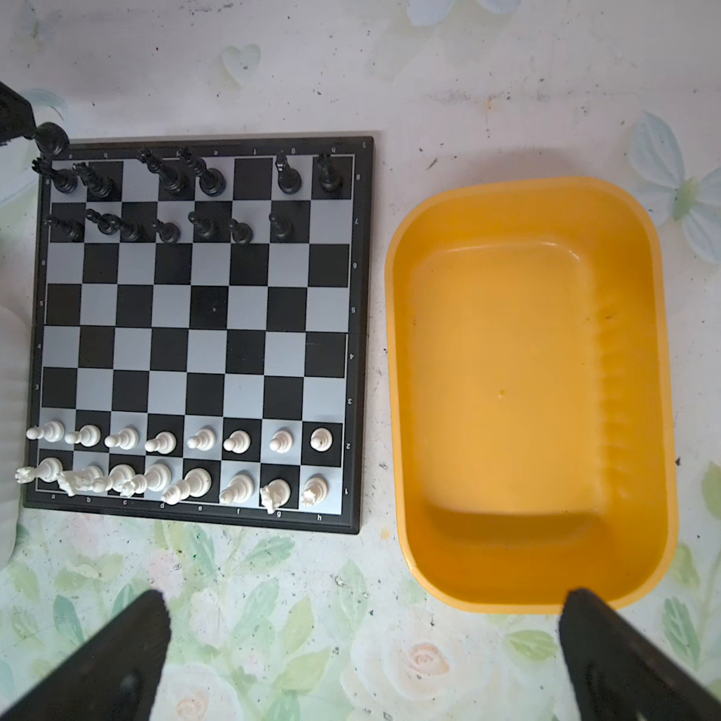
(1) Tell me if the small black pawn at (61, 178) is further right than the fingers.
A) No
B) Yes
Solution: A
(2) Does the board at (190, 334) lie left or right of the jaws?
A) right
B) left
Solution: B
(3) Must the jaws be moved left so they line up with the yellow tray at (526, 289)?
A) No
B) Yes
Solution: A
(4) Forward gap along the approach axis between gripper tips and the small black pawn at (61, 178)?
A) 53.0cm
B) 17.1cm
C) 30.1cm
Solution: C
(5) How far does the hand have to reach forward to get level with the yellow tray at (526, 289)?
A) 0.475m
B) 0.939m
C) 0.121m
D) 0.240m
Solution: D
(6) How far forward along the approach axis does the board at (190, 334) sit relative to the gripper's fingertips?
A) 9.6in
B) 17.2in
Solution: A
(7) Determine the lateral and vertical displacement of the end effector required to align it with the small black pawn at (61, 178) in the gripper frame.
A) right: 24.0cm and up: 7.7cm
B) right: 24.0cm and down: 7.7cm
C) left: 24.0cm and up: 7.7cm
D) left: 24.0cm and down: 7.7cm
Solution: C
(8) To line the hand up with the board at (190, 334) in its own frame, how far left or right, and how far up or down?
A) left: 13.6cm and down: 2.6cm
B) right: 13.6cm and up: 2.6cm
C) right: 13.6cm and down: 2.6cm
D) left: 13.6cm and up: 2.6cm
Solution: A
